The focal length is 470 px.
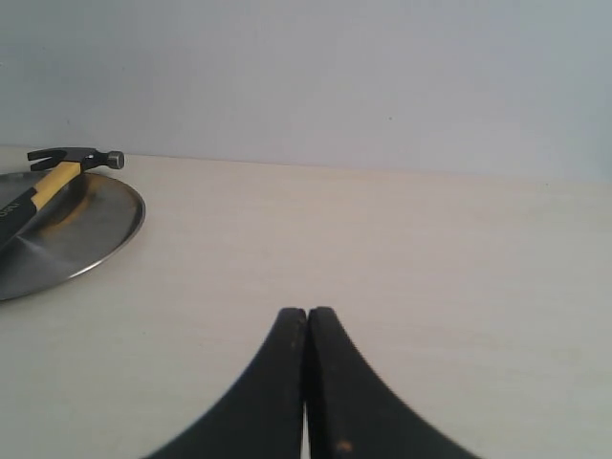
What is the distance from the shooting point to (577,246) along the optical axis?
0.534 m

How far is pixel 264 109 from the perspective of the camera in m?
0.665

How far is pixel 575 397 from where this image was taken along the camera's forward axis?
347 millimetres

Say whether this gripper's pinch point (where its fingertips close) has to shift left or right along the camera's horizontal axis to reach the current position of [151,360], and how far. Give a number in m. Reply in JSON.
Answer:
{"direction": "left", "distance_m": 0.116}

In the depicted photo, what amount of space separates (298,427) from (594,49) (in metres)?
0.673

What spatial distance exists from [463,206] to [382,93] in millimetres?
184

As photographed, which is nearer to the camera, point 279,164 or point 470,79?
point 470,79

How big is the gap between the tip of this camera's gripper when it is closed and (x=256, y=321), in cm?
29.4

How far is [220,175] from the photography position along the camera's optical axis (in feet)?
2.168

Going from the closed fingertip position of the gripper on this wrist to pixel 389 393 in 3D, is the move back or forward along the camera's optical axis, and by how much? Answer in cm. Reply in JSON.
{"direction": "back", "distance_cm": 4.0}

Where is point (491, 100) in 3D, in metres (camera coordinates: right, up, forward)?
(0.250, 0.148, 0.633)

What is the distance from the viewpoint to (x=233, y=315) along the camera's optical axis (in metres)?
0.411

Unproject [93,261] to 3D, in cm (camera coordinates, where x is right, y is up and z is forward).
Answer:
(-20.4, -4.8, 45.7)

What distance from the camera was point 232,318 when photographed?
16.02 inches

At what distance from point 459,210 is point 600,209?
18.7 cm

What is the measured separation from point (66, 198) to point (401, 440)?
58.8cm

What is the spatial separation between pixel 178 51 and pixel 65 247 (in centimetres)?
29.9

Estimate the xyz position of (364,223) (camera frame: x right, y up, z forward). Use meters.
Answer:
(0.072, -0.014, 0.560)

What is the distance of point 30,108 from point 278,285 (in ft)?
1.632

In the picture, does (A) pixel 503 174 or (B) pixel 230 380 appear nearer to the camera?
(B) pixel 230 380

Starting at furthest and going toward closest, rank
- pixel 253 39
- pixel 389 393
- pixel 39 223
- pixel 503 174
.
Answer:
pixel 503 174 → pixel 253 39 → pixel 39 223 → pixel 389 393

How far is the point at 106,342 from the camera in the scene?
378 millimetres

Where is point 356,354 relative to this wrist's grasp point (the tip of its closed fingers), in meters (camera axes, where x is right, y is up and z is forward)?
(0.011, 0.004, -0.026)

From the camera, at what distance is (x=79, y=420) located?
317 mm

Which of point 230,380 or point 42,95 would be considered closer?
point 230,380

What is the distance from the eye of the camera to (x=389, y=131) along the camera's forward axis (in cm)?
66.7

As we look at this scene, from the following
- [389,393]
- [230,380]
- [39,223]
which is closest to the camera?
[389,393]
